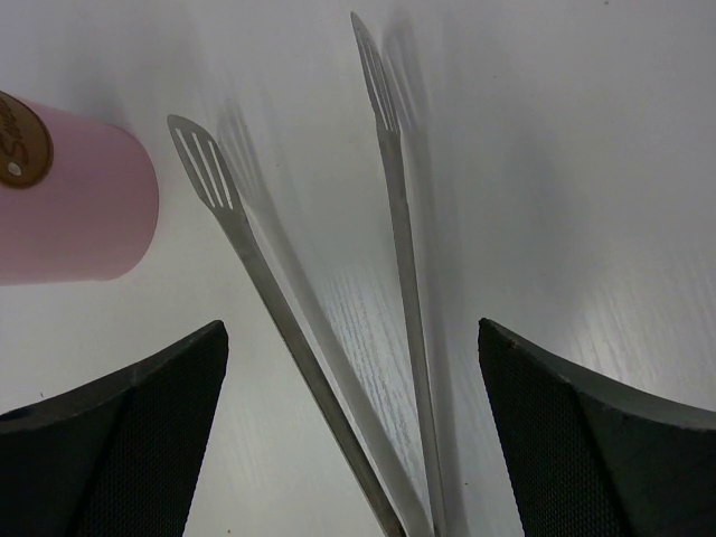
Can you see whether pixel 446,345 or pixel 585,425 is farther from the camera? pixel 446,345
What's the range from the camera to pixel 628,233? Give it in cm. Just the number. 18.4
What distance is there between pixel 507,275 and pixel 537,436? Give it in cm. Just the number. 11.2
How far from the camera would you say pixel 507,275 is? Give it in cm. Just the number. 20.2
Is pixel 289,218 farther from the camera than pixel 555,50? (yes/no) Yes.
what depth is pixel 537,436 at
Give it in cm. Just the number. 10.0
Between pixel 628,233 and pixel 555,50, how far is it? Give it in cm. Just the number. 8.6
